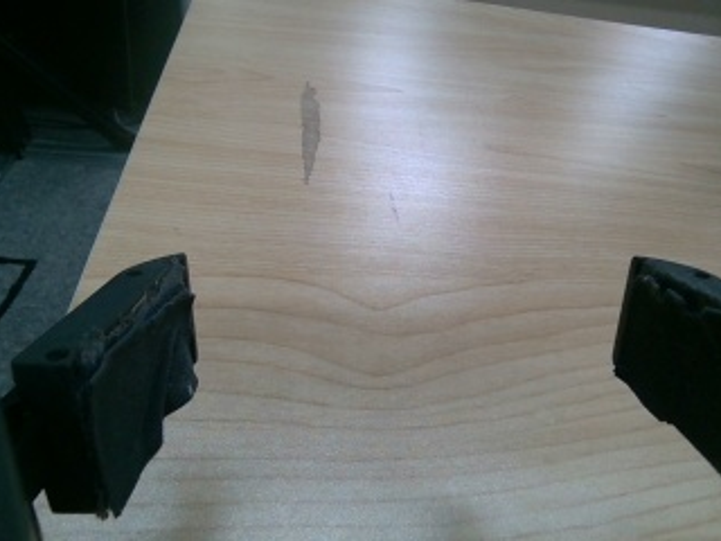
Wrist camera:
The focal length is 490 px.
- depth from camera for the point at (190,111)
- I'd say 22.9 cm.
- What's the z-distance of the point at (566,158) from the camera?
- Its depth is about 25.3 cm.
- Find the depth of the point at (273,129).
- 22.9 cm or so.
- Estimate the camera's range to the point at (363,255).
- I'd estimate 17.8 cm.
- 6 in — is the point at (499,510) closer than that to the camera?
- Yes
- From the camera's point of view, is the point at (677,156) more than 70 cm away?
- No
